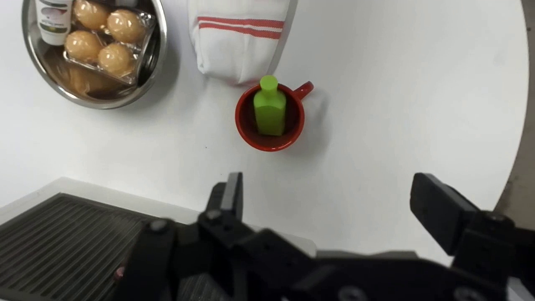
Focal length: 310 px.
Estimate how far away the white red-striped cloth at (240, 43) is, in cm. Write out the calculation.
Actual size ≈ 13.3 cm
Edges: (191, 43), (285, 43)
Apparent size = 285 - 191 = 94 px
Distance from the camera = focal length * actual size / apparent size = 310 * 13.3 / 94 = 43.9 cm
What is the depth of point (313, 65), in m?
0.46
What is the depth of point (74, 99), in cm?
42.4
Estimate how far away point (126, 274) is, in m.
0.09
